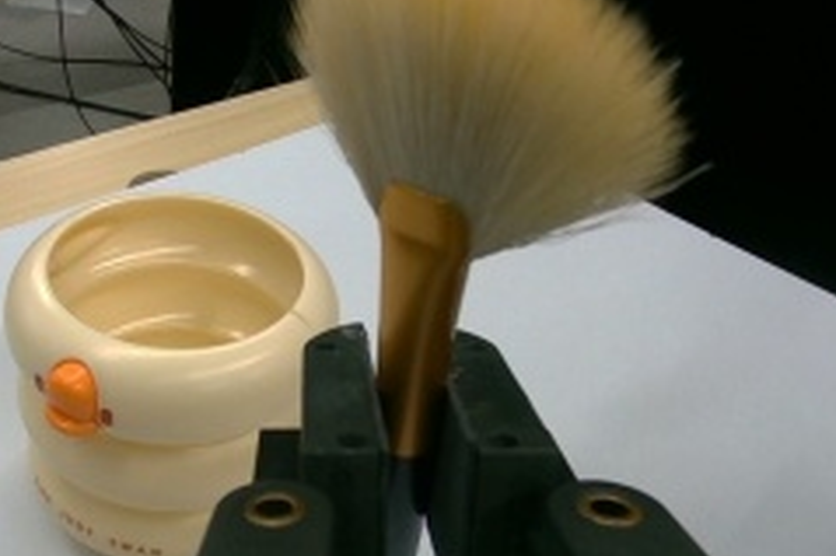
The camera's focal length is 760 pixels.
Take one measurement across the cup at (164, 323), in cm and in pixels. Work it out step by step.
Physical size ~ 12.3 cm
Edge pixels: (81, 543), (213, 196)
Size in pixels = sqrt((213 - 81)**2 + (543 - 196)**2) = 371 px
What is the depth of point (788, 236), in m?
0.838
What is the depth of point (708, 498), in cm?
32.3
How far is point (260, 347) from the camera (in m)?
0.211
